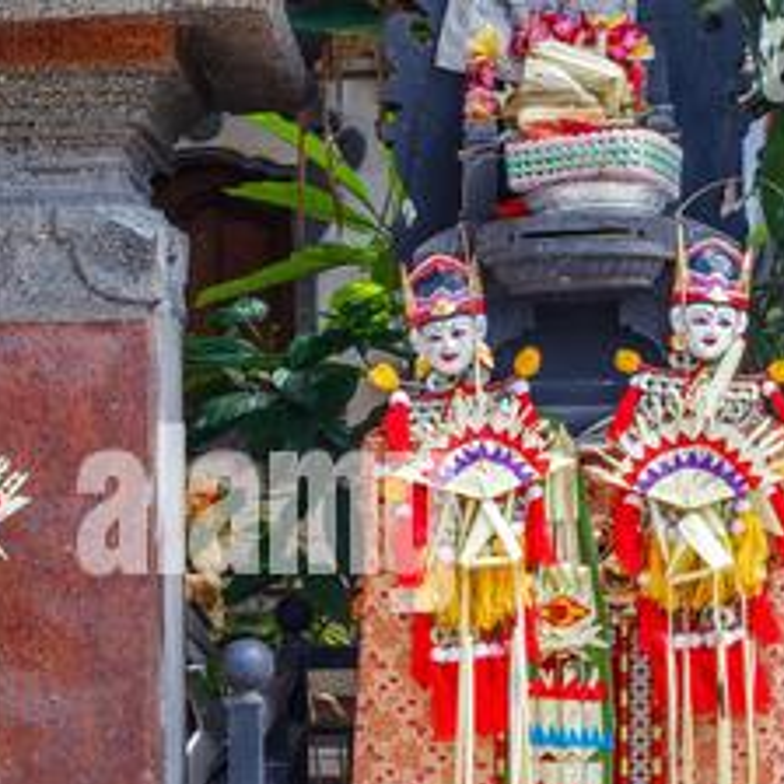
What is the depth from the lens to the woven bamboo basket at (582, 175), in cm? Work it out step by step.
Opposite edges: (504, 168), (682, 168)
True size across the line of sight ≈ 30.7 cm
Size in the image = 682 - 504 = 178 px
Focal length ≈ 1760 px
Distance from the camera = focal length × true size / size in the image = 1760 × 30.7 / 178 = 303.6 cm
